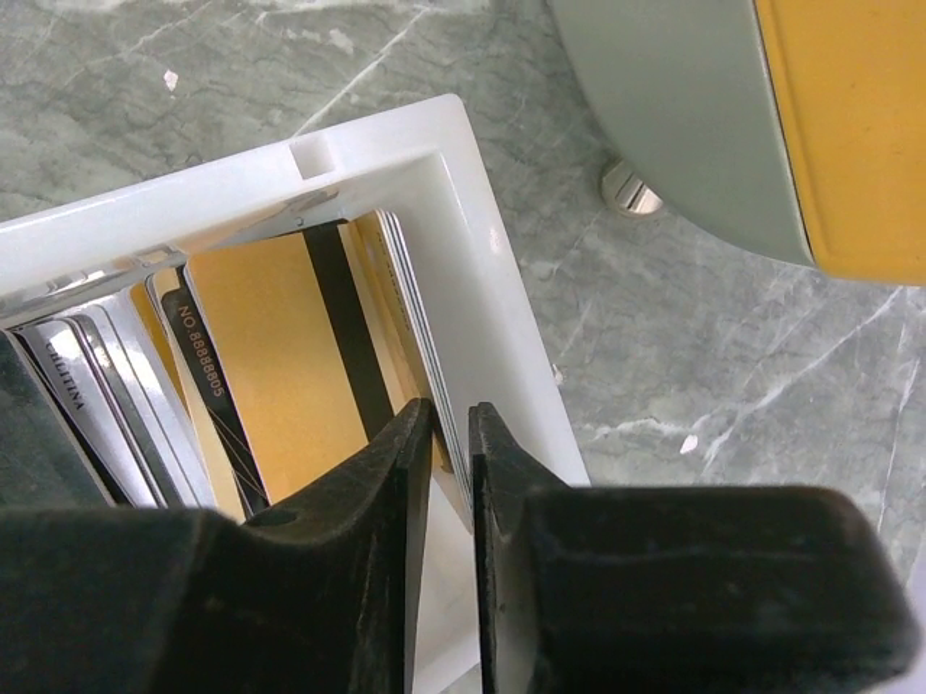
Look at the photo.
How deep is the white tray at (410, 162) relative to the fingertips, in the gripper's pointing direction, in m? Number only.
0.02
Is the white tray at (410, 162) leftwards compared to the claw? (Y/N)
Y
